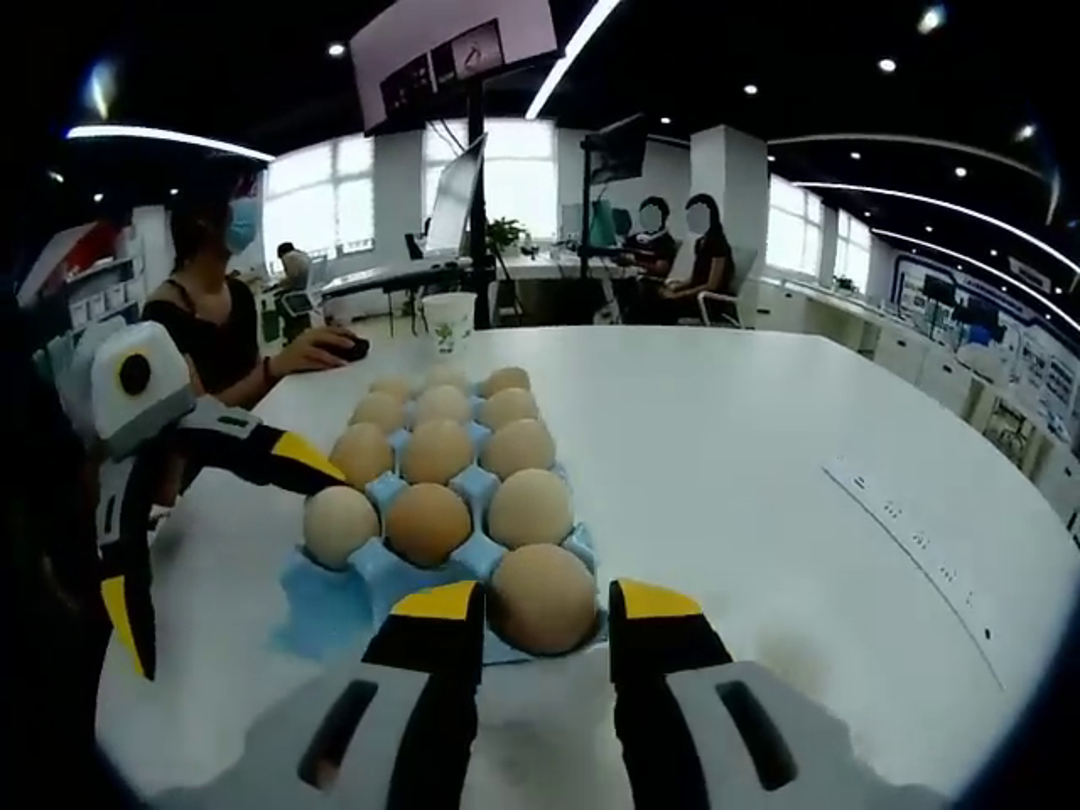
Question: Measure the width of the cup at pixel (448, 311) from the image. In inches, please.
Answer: 2.3

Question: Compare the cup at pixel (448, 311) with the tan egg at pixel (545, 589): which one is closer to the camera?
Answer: tan egg

